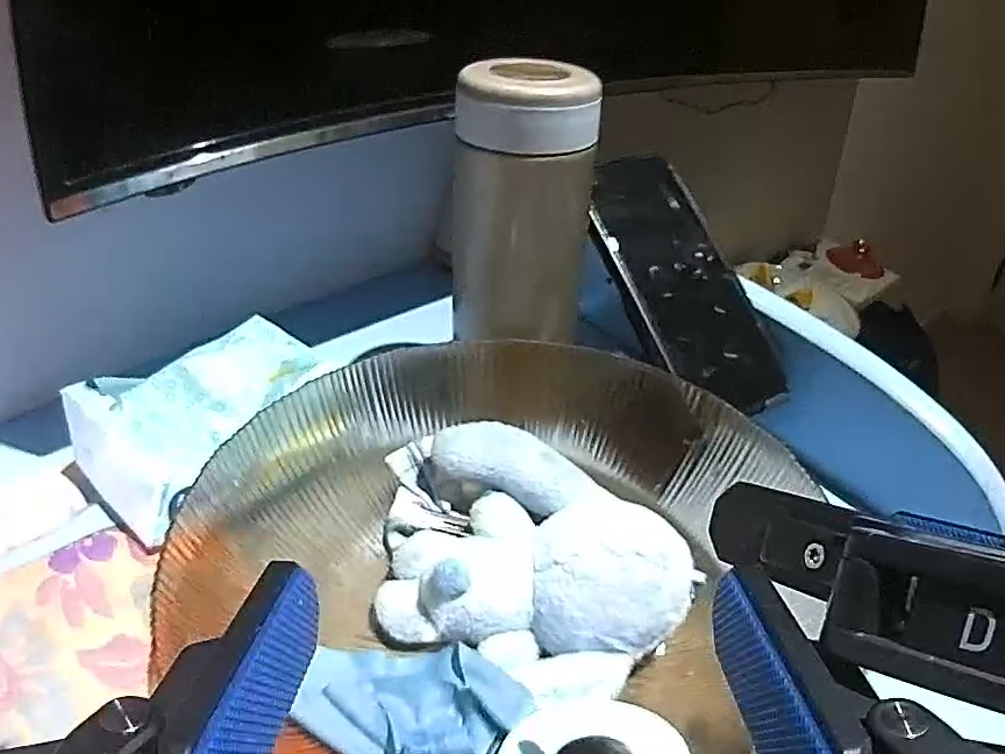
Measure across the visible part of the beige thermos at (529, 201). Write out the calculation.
True span ≈ 6.8 cm
Edges: (451, 196), (589, 206)
Span in pixels = √((589 − 451)² + (206 − 196)²) = 138 px
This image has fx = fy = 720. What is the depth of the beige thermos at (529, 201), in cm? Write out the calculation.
Distance from the camera = focal length × true span / span in pixels = 720 × 6.8 / 138 = 35.5 cm
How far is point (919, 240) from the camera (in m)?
1.481
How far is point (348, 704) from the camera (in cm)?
25.5
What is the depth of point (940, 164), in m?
1.332
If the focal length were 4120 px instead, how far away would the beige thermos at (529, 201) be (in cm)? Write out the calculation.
Distance from the camera = focal length × true span / span in pixels = 4120 × 6.8 / 138 = 203.0 cm
